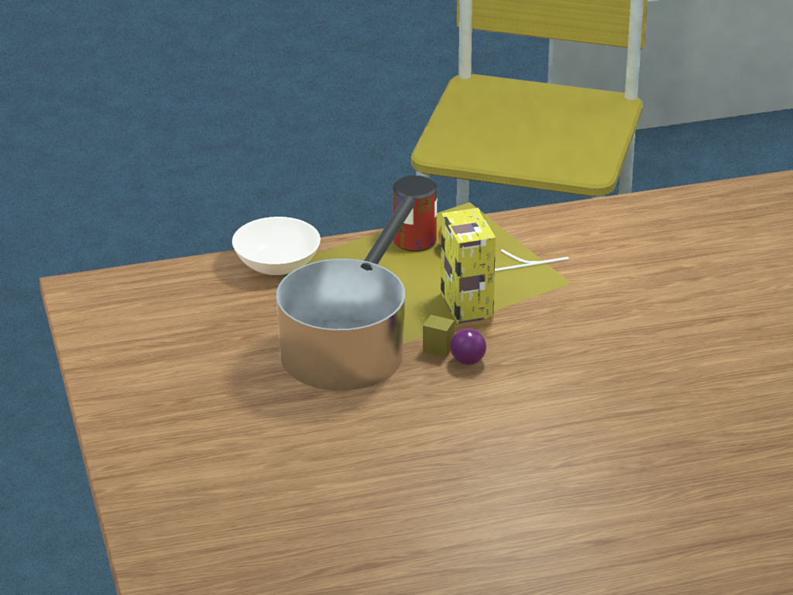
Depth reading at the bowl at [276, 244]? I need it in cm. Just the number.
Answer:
386
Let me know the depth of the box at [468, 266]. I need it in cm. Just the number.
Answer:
362
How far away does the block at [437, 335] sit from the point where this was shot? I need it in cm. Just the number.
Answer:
358
